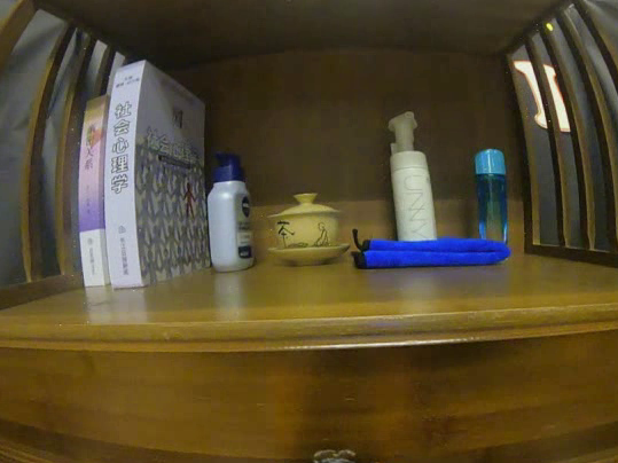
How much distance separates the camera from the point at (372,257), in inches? 12.6 in.
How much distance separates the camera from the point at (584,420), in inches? 4.6 in.
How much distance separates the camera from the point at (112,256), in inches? 11.9 in.
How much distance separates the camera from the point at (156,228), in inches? 13.1 in.
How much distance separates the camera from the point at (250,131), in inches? 20.0 in.
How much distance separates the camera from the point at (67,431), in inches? 5.6 in.
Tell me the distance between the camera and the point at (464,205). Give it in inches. 18.7 in.
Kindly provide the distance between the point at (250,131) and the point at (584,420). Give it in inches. 20.2 in.
